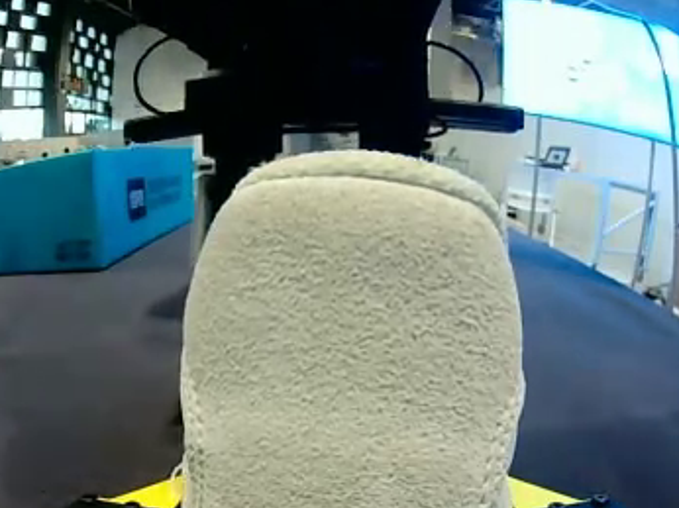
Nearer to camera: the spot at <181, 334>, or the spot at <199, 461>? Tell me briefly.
It looks like the spot at <199, 461> is nearer.

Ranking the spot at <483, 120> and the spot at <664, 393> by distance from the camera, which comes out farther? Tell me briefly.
It would be the spot at <664, 393>.

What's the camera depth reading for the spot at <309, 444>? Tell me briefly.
Its depth is about 0.066 metres.

